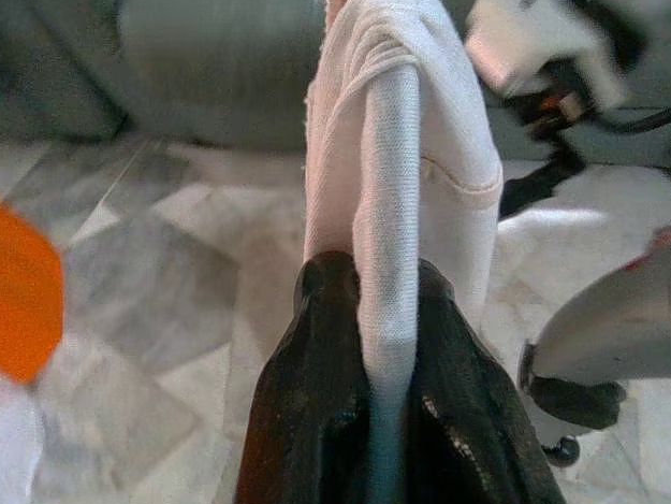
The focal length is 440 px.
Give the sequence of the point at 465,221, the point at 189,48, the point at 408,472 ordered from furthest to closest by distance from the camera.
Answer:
the point at 189,48 > the point at 465,221 > the point at 408,472

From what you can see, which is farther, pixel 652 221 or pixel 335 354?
pixel 652 221

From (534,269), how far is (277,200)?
609 millimetres

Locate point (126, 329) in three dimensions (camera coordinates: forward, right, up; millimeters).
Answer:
(968, -464, -171)

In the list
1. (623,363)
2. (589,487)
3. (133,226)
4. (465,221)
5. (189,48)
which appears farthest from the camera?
(133,226)

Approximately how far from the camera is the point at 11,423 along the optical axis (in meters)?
0.793

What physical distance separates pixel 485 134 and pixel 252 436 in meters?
0.072

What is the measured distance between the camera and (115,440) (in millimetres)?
857

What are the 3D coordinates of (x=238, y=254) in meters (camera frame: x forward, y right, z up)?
(1.021, -0.225, -0.005)

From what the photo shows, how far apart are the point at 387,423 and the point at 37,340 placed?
1064 mm

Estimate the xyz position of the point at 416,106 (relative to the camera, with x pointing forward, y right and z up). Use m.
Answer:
(0.068, 0.013, 0.023)

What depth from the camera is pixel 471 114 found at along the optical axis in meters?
0.082

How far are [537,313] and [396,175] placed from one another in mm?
914

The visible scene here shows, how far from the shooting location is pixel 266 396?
0.066 metres

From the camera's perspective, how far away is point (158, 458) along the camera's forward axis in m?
0.829

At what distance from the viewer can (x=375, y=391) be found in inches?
2.38

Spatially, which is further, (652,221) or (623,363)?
(652,221)

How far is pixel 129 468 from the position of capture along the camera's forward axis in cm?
82.8

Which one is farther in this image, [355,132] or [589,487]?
[589,487]

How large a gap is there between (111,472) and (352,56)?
0.977 meters

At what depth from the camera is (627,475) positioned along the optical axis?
70.8cm

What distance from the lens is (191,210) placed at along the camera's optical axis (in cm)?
110.3

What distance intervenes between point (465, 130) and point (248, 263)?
3.121 ft
